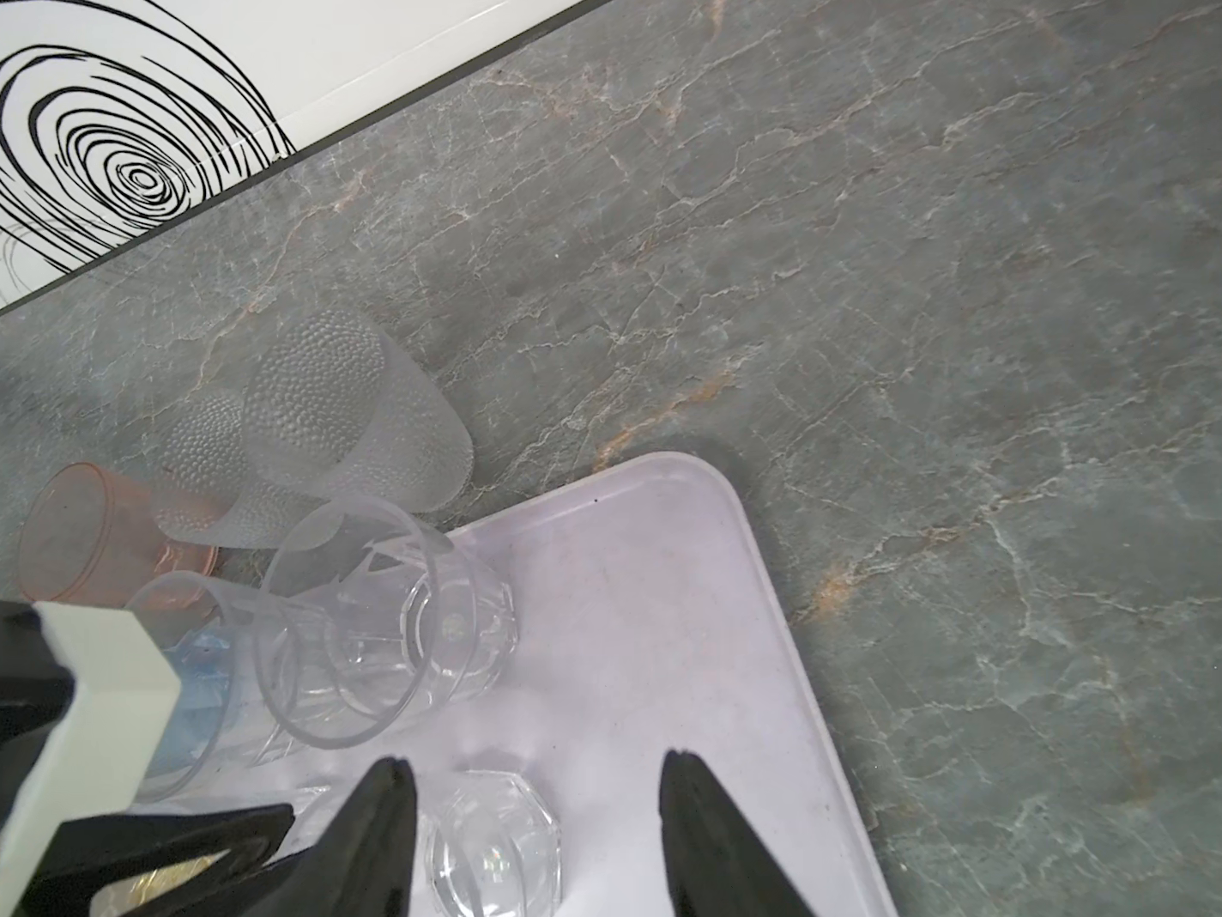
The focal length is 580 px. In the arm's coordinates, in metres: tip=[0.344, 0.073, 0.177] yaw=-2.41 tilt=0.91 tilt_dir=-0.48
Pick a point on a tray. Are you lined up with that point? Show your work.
Tray: pixel (657, 655)
Spot straight below the gripper: (691, 723)
Offset right in the picture ≈ -0.012 m
Offset up in the picture ≈ 0.026 m
Picture right, in the arm's axes = (cos(yaw), sin(yaw)) = (cos(-2.41), sin(-2.41)) = (-0.744, -0.668)
Picture up, in the arm's axes = (-sin(yaw), cos(yaw)) = (0.668, -0.744)
Move = offset right × picture right + offset up × picture up = -0.012 × (-0.744, -0.668) + 0.026 × (0.668, -0.744) = (0.026, -0.011) m
Target = tip + move = (0.344, 0.073) + (0.026, -0.011) = (0.370, 0.062) m
Length of the move = √(0.026² + (-0.011)²) = 0.028 m
Lined up (within 0.02 m)? 0.028 ≥ 0.02, so no
